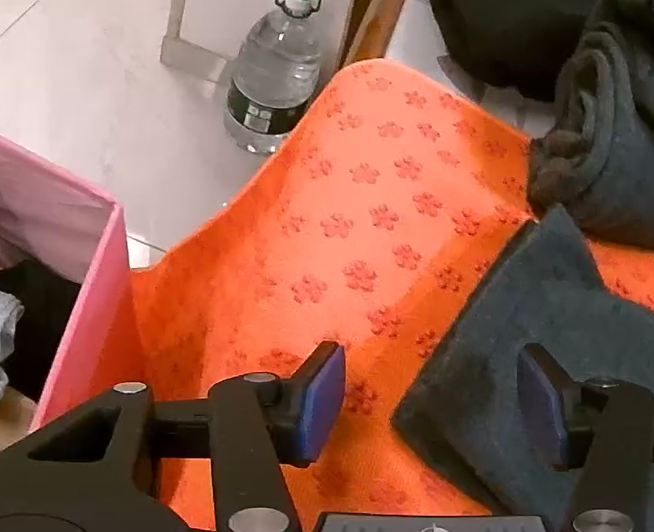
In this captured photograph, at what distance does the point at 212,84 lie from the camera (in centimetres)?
128.8

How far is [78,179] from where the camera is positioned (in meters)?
0.312

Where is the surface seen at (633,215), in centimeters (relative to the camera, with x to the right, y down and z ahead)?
(12.6, -2.0, 22.0)

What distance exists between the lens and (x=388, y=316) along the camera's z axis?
0.645 ft

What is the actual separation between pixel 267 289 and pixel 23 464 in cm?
12.9

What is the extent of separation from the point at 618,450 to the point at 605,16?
0.743 ft

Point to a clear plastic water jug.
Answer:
(278,68)

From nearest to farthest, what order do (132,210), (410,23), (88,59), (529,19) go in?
(529,19), (410,23), (132,210), (88,59)

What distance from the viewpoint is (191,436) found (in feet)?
0.318

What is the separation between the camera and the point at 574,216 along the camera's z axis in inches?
8.82

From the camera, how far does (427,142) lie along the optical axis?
24.4cm

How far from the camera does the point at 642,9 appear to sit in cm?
20.4

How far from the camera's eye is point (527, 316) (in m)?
0.183

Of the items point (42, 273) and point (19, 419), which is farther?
point (42, 273)

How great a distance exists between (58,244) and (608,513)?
1.237ft

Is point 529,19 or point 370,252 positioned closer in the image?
point 370,252

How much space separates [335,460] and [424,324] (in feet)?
0.192

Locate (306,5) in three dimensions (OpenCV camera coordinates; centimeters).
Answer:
(-4.9, -46.4, 98.9)

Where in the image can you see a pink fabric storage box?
[81, 240]
